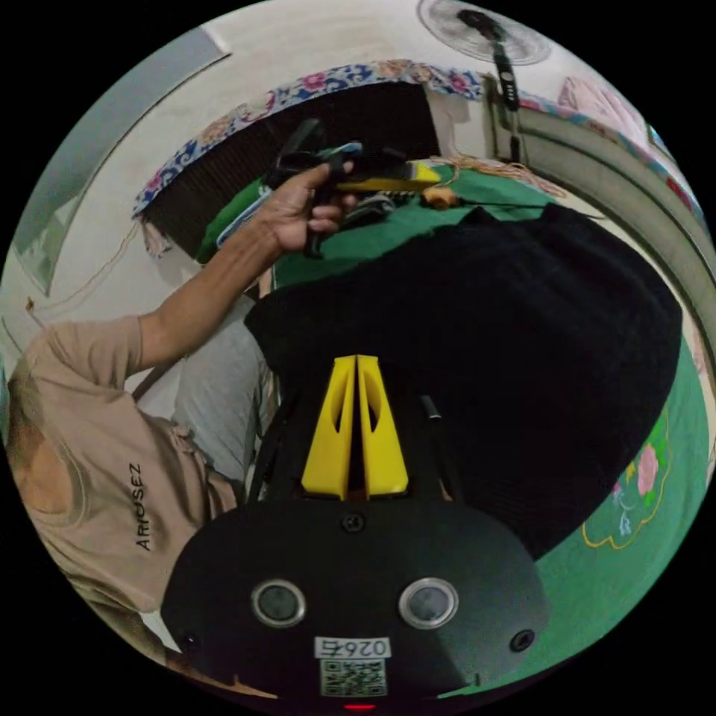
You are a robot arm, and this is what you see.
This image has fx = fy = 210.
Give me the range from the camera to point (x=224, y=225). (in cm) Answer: 53.2 centimeters, roughly.
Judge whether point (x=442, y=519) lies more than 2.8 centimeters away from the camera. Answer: Yes
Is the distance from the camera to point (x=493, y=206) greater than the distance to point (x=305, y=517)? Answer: Yes
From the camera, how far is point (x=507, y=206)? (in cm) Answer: 41.7 centimeters from the camera.
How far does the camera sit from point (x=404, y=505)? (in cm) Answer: Looks like 4.9 centimeters.
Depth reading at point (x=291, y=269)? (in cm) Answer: It's 56.1 centimeters away.
